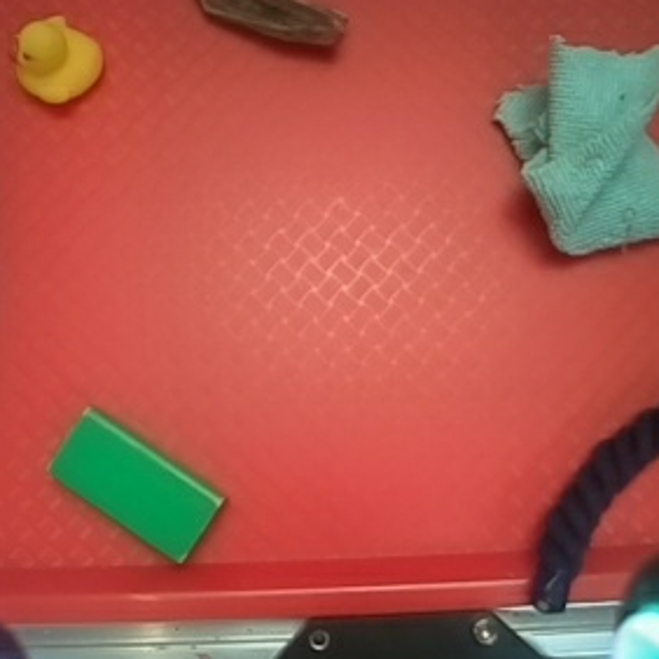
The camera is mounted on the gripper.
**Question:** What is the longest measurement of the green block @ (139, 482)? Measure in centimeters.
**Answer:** About 6.4 centimeters

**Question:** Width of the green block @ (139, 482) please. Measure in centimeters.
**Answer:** About 3.1 centimeters

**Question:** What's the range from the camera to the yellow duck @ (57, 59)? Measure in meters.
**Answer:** About 0.296 meters

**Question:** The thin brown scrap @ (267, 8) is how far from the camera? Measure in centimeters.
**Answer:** About 30.8 centimeters

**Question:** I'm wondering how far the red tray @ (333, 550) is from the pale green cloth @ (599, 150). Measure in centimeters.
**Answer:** About 18.2 centimeters

